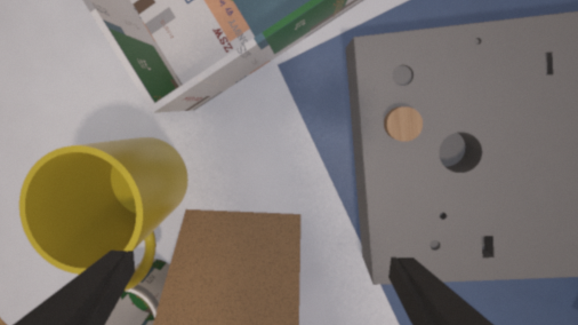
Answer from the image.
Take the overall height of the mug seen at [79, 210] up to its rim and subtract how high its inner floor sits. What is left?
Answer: 10.3cm
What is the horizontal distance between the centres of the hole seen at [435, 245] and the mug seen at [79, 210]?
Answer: 24.8cm
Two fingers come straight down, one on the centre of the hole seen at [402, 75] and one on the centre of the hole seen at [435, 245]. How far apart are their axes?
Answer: 12.9cm
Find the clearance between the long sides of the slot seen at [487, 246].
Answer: 0.8cm
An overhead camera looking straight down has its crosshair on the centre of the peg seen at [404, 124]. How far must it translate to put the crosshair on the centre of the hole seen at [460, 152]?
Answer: 4.8cm
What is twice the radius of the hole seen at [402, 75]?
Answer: 1.5cm
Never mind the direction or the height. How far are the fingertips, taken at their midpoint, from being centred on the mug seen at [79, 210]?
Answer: 13.4cm
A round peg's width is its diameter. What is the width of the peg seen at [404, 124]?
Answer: 2.5cm
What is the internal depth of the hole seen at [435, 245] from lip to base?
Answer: 0.4cm
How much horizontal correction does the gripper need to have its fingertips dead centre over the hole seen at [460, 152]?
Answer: 13.0cm
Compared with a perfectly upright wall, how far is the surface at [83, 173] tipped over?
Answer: 2°
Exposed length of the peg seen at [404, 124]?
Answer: 1.1cm
